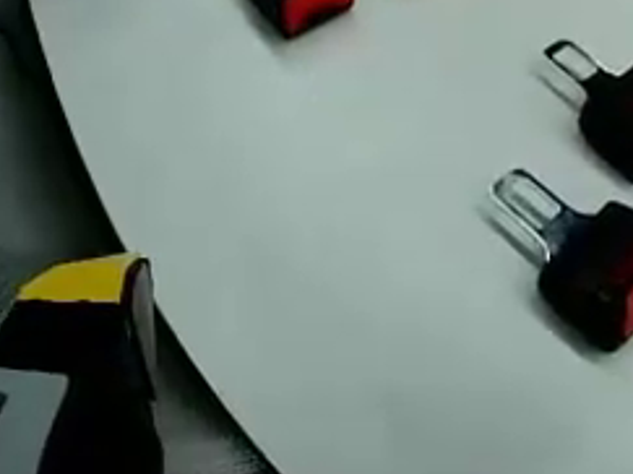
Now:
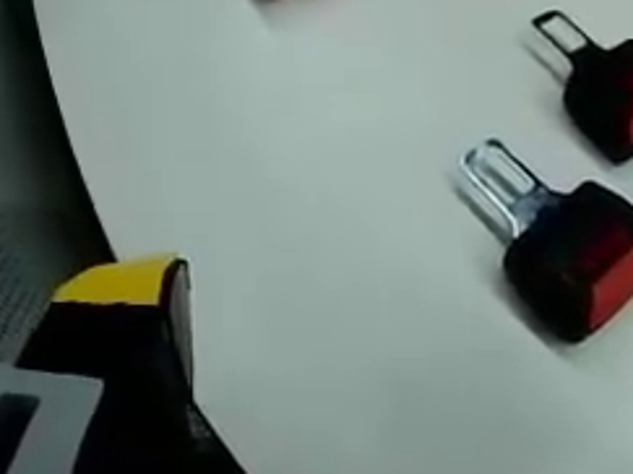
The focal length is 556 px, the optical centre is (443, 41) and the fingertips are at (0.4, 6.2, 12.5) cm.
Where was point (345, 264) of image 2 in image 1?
[384, 296]
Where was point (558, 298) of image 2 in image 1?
[593, 312]
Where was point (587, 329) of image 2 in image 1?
[621, 338]
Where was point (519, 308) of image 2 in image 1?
[556, 324]
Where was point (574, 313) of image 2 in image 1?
[609, 325]
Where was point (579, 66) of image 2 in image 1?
[593, 93]
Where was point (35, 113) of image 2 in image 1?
[52, 159]
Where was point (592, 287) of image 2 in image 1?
[625, 300]
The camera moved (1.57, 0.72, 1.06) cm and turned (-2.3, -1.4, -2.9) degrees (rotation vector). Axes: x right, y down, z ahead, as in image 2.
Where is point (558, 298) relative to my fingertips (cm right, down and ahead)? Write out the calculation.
Match in image 1: (593, 312)
Lens distortion: too large to triangulate
Depth by eye: about 18.4 cm
Right of the camera: about 4.2 cm
Down from the camera: about 9.4 cm
From the fingertips = (right, down, depth) - fingertips = (4.2, 9.4, 18.4) - (0.4, 6.2, 12.5) = (3.8, 3.2, 5.9) cm
Would closing now pinch that exact spot? no
